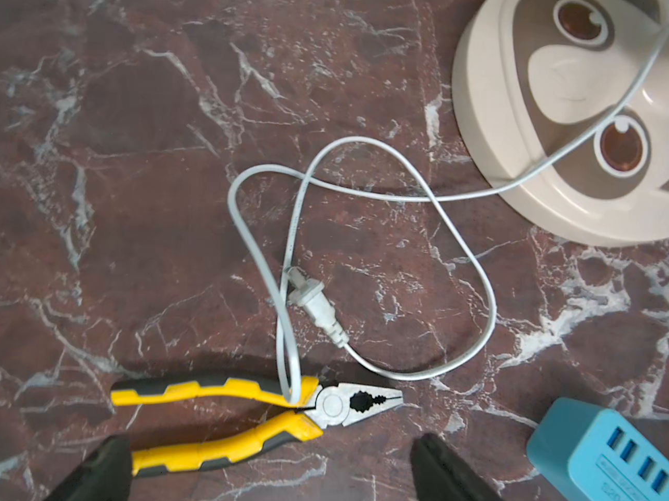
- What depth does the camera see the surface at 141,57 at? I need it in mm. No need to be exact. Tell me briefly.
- Depth: 240 mm.
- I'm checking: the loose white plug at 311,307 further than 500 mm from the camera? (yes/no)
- No.
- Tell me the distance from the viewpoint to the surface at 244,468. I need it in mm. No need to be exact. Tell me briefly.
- Maybe 208 mm.
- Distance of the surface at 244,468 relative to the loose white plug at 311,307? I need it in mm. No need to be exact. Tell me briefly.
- Roughly 102 mm.
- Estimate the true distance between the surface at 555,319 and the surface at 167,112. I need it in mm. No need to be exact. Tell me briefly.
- Around 310 mm, point to point.
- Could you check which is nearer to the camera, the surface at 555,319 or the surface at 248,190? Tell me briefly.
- Looks like the surface at 248,190.
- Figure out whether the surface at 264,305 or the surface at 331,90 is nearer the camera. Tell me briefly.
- The surface at 264,305 is closer.
